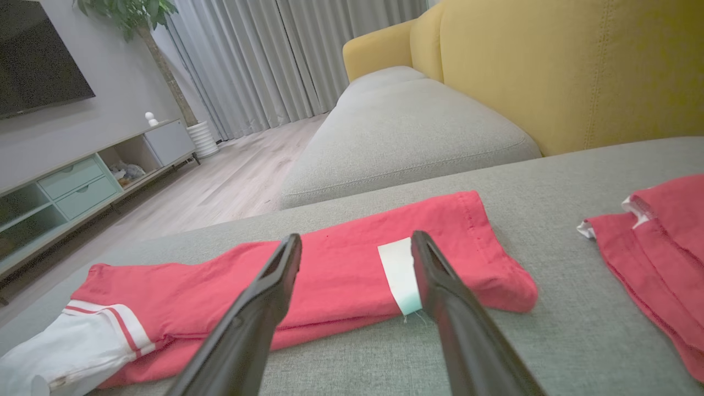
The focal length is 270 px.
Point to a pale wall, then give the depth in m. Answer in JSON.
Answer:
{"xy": [82, 126], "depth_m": 2.048}

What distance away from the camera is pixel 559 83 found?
17.69 inches

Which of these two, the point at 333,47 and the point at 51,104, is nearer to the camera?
the point at 51,104

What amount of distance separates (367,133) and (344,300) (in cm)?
55.1

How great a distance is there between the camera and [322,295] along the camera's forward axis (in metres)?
0.198

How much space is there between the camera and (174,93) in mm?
2843

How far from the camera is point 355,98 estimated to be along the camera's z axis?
127.2 centimetres

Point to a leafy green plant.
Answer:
[127,8]

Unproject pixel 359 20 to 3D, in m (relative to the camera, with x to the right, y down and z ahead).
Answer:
(0.079, -2.244, 3.006)

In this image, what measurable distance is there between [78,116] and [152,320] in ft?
9.290

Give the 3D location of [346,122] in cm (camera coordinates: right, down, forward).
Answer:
(-1.8, -30.2, 83.8)

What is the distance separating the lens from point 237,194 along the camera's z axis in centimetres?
170.6

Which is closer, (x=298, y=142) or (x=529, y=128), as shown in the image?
(x=529, y=128)

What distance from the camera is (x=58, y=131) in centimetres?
186.7

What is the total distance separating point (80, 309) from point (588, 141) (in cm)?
72.3

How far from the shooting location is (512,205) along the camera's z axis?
0.260 m

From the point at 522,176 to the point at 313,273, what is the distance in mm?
266

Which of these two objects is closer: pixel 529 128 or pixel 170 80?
pixel 529 128

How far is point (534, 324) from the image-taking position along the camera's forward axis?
158 millimetres

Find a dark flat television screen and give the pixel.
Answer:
(38, 55)
